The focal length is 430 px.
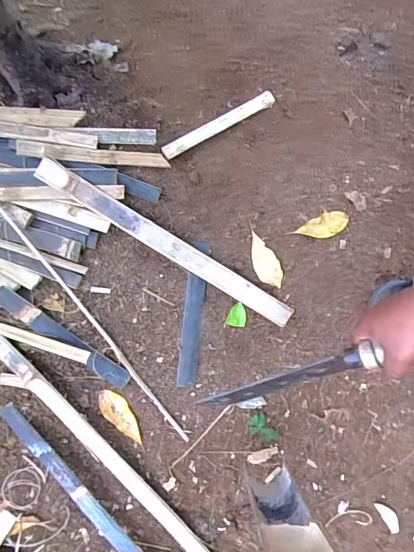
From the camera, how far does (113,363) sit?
2.249 feet

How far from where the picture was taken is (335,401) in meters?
0.72

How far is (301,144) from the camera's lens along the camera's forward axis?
2.614 feet

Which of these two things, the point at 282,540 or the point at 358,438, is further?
the point at 358,438

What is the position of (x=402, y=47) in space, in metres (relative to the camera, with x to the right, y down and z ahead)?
(0.412, -0.481, 0.898)

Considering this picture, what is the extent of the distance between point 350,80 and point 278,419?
2.183 feet

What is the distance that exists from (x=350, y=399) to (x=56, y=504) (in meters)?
0.51

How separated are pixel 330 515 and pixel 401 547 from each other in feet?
0.39

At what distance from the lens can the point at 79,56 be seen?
2.408ft

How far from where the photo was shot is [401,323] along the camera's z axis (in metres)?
0.43

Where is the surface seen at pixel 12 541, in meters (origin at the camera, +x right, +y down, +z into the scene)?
(-0.303, 0.413, 0.663)

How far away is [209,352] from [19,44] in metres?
0.54

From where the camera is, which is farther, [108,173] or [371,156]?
[371,156]

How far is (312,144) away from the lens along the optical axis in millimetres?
802

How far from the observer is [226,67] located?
2.721ft

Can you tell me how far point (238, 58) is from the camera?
829mm

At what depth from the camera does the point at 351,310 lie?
2.467ft

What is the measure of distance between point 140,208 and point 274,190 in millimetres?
244

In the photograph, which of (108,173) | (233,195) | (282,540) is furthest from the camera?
(233,195)

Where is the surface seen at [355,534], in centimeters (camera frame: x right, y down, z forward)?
(23.4, 40.5, 66.9)

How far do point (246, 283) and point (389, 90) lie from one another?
513 mm

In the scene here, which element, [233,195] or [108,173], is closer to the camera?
[108,173]

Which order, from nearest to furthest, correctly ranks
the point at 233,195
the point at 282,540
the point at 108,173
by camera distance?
1. the point at 282,540
2. the point at 108,173
3. the point at 233,195
